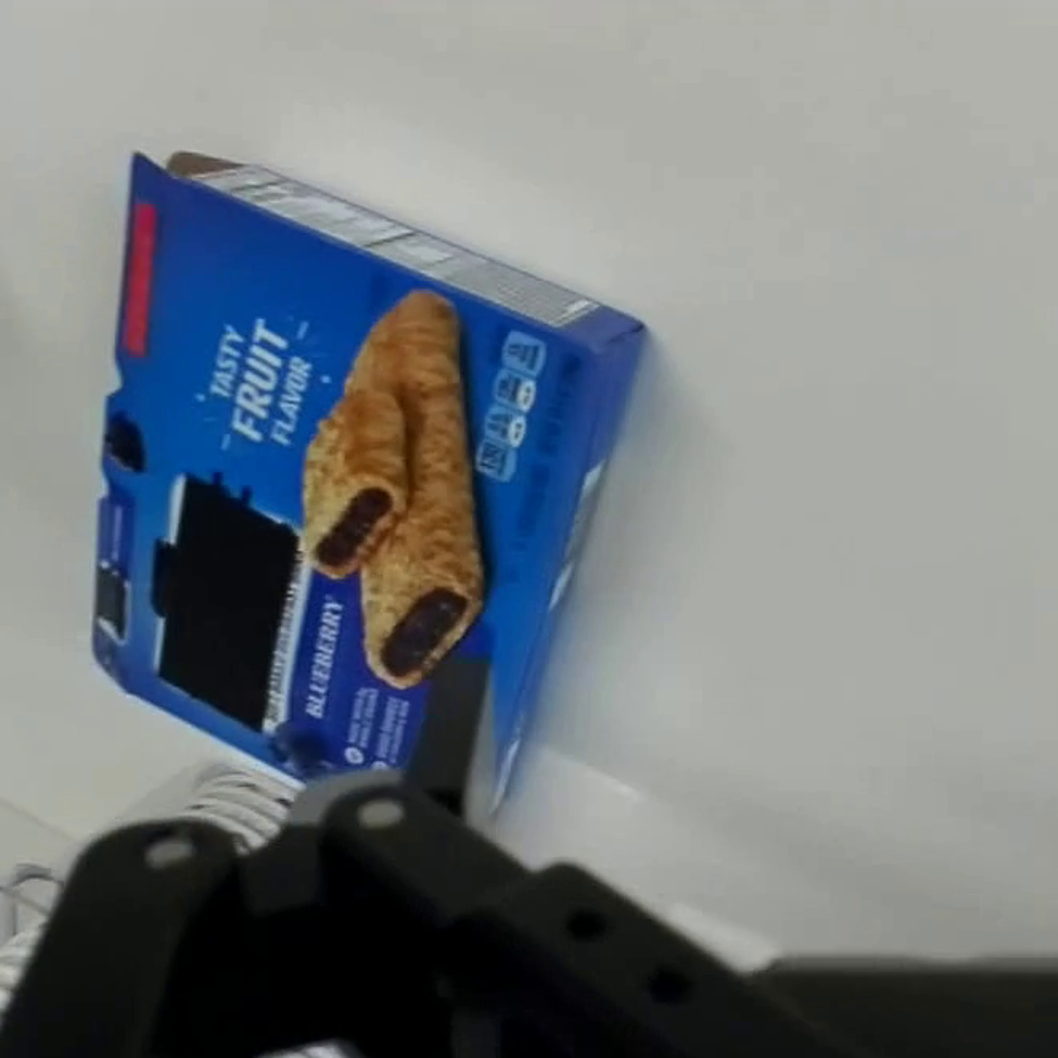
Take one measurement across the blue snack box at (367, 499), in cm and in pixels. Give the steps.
Actual size ≈ 16.3 cm
Endpoints: (105, 418), (573, 564)
Size in pixels = sqrt((573 - 105)^2 + (564 - 418)^2) = 490 px
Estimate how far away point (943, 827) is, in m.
0.376
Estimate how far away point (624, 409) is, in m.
0.355
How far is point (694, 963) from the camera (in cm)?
8.8
